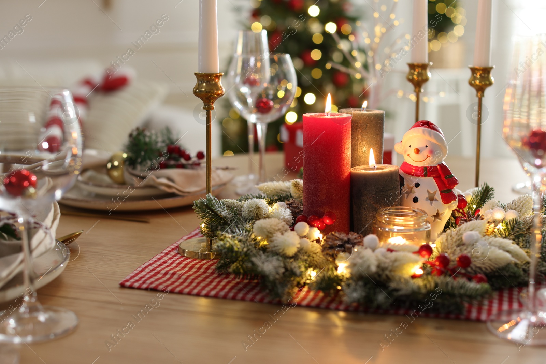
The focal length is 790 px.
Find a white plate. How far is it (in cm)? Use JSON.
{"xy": [129, 202], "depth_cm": 105.5}
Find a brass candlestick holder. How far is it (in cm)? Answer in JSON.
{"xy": [209, 98], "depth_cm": 87.7}
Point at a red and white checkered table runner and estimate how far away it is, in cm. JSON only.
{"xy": [242, 289], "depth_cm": 79.5}
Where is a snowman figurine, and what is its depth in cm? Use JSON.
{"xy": [427, 174], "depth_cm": 86.2}
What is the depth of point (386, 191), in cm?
83.6
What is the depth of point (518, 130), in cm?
72.0
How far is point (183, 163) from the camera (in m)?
1.141
